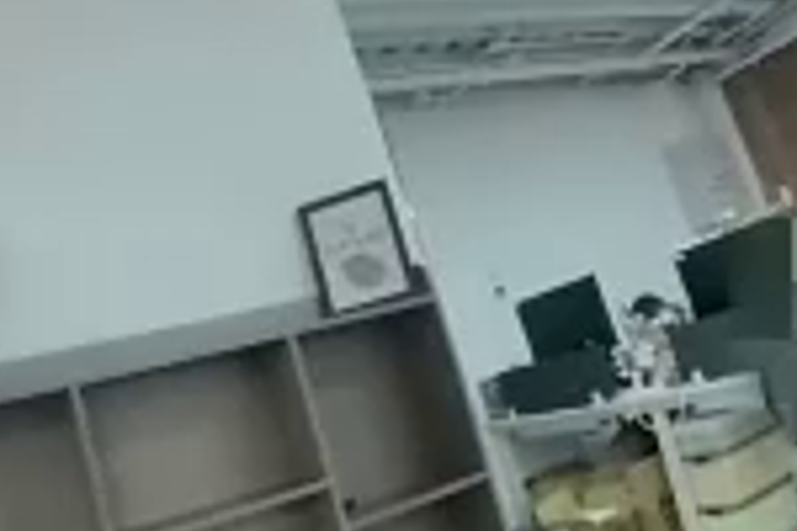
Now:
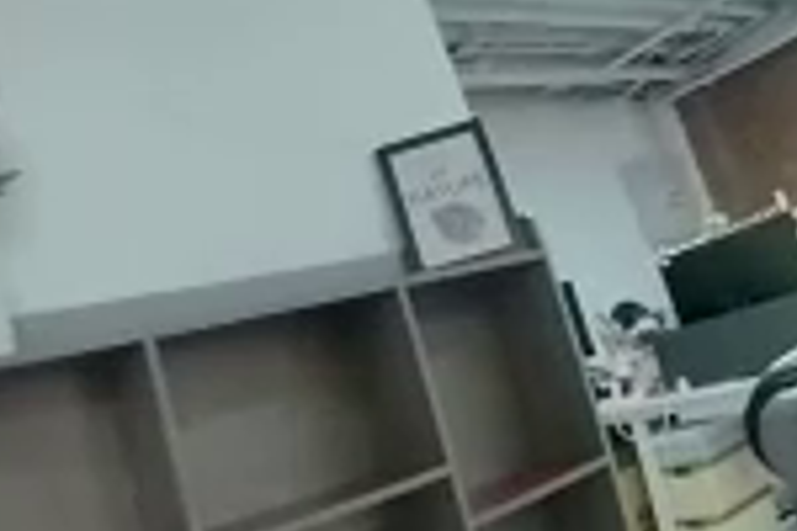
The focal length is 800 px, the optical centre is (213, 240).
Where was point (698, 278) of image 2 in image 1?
[712, 272]
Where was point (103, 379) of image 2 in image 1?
[56, 413]
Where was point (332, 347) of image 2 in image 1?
[251, 382]
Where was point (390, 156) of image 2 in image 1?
[309, 214]
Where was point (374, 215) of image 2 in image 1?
[295, 265]
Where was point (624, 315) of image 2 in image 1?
[645, 308]
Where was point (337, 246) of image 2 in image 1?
[259, 295]
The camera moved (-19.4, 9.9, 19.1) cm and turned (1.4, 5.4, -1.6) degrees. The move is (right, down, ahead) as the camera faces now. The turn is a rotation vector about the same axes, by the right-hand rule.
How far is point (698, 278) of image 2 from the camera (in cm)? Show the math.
Same point in image 1: (712, 272)
Lens distortion: too large to triangulate
Depth by eye ≈ 266.8 cm
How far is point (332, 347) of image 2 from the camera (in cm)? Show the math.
Same point in image 1: (251, 382)
Lens distortion: small
With the camera's turn undone = (251, 382) rotated by (-1.4, -5.4, 1.6) degrees = (171, 402)
Parallax in x = 171 - 332 = -161 px
Pixels from centre = 171 - 213 = -42 px
Depth = (focal length * move right - pixels from centre * move ahead) / parallax = (800 * (-19.4) - (-42) * 19.1) / (-161) = (-15520 - (-802.2)) / (-161) = -14717.8 / (-161) = 91.4 cm
